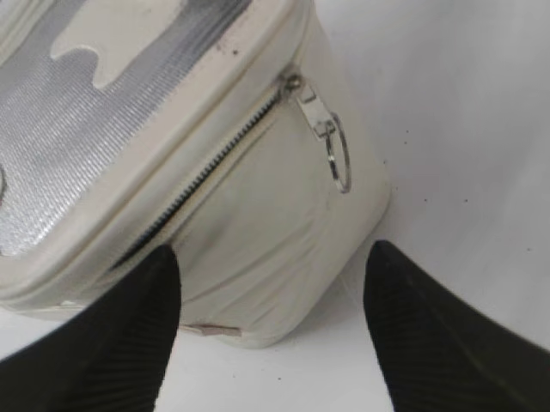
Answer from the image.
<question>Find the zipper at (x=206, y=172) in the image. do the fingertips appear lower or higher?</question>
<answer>lower</answer>
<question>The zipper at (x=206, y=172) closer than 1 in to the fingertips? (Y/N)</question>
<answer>N</answer>
